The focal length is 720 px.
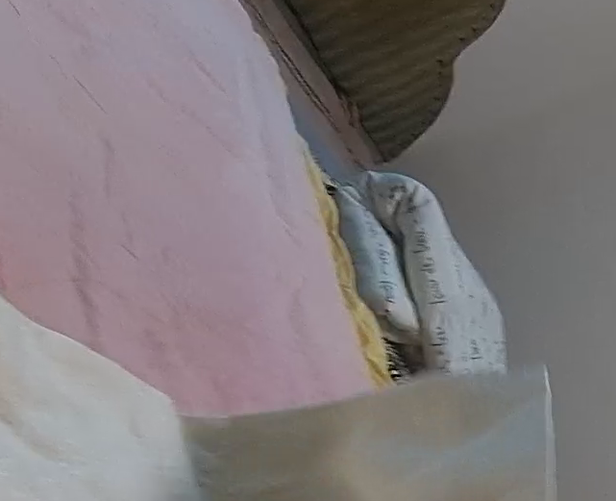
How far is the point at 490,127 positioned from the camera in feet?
7.538

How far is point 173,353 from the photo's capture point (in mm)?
306

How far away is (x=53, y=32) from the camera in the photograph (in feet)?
1.084

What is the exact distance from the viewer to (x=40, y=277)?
0.784 ft

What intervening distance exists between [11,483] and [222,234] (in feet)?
0.890

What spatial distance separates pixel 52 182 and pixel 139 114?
12.6 cm

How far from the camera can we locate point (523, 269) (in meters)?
2.064

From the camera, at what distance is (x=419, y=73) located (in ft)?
6.682

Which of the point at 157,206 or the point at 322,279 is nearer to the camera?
the point at 157,206

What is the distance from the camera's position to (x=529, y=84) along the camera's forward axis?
2.183 m

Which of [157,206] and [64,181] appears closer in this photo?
[64,181]

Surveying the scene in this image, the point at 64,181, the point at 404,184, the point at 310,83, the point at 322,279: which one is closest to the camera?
the point at 64,181

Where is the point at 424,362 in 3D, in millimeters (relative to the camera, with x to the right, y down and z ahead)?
(173, 165, 1045)

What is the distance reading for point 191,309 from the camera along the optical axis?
13.57 inches

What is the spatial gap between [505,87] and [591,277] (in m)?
0.661

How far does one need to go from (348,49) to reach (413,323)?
1.067m

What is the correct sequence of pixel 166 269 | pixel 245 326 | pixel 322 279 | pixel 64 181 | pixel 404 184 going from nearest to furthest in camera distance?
pixel 64 181 < pixel 166 269 < pixel 245 326 < pixel 322 279 < pixel 404 184

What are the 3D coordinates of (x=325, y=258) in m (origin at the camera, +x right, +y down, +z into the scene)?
(0.017, 0.008, 0.726)

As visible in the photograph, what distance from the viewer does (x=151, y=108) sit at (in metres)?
0.416

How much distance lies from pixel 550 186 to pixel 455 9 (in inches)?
25.38

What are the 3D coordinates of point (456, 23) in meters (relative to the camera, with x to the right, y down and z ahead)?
(0.396, -0.646, 1.903)

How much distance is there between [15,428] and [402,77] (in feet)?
6.430

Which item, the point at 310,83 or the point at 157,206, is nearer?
the point at 157,206
